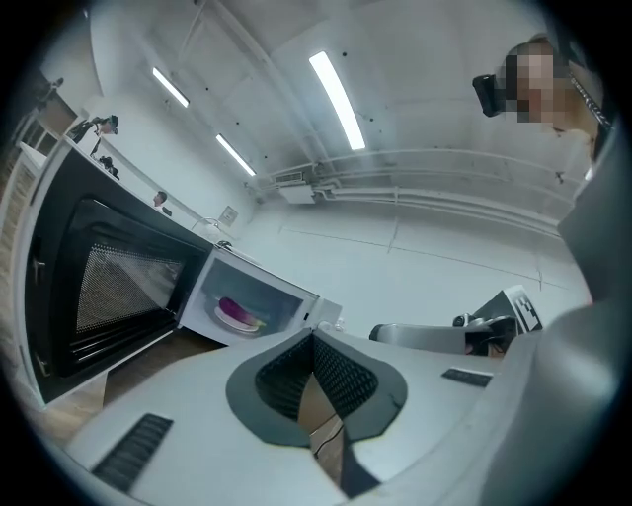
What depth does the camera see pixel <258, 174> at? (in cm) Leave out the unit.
358

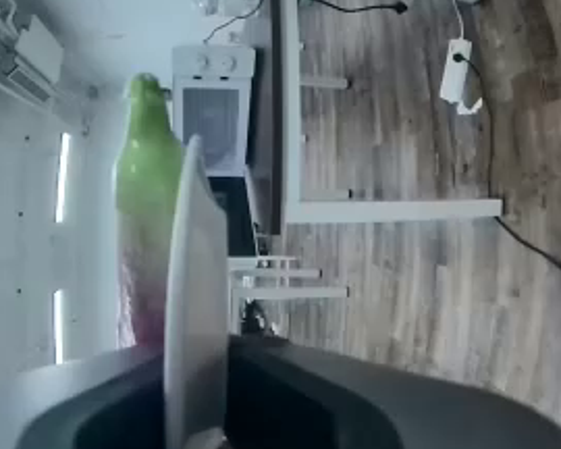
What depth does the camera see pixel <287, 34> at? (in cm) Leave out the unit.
68

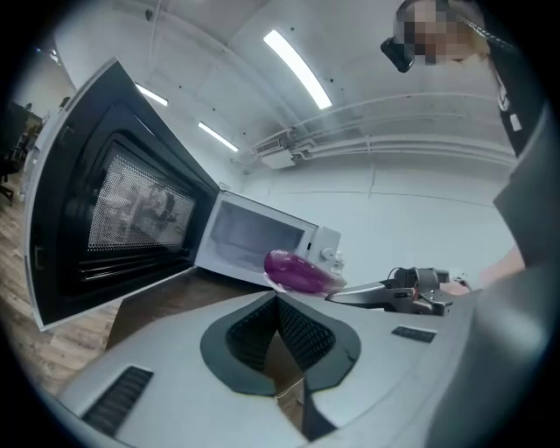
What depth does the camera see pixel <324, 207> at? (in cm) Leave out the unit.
242

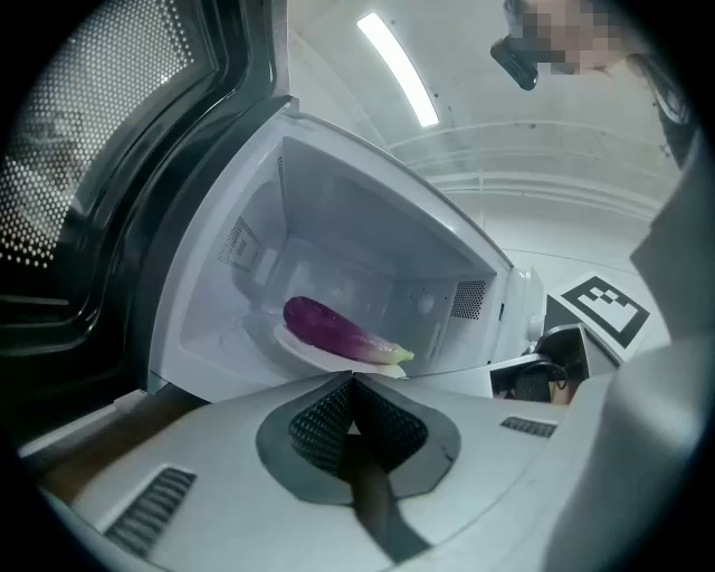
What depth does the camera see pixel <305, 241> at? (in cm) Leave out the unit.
35

